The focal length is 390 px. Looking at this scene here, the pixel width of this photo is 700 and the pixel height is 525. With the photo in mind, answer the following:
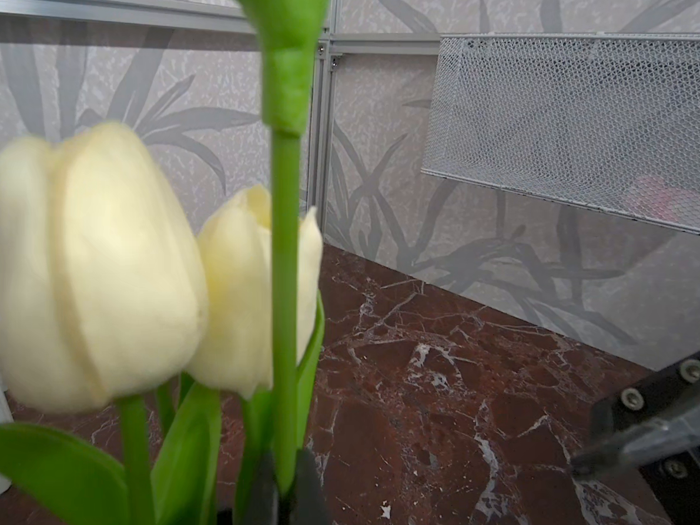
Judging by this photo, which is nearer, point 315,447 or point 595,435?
point 595,435

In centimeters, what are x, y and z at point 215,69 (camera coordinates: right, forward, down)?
(-21.0, 57.7, -28.0)

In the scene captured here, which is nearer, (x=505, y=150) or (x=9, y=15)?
(x=9, y=15)

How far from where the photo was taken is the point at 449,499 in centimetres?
39.3

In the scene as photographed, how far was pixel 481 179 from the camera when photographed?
2.000 feet

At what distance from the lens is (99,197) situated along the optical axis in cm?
5.5

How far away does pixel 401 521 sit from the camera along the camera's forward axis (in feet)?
1.202

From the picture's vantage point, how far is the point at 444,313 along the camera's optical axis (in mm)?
662

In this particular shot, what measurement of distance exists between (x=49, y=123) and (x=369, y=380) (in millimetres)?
480

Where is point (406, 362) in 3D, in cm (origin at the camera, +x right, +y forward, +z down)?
(6.9, 54.8, 12.3)

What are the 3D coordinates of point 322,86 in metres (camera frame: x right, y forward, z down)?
(-0.058, 0.764, -0.324)

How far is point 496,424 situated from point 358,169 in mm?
504

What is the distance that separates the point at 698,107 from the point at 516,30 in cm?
23.4

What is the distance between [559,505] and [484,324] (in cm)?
27.1

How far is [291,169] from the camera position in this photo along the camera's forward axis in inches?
2.37

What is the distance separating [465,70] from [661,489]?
1.880ft

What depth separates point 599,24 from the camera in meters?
0.564

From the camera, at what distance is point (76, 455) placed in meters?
0.083

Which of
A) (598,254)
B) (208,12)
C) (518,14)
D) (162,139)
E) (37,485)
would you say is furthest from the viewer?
(598,254)

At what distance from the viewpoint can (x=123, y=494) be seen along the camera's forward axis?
89 millimetres

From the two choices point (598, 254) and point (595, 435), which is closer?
point (595, 435)

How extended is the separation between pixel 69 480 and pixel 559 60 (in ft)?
2.173

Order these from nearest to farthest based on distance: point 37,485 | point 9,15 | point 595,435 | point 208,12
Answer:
1. point 37,485
2. point 595,435
3. point 9,15
4. point 208,12
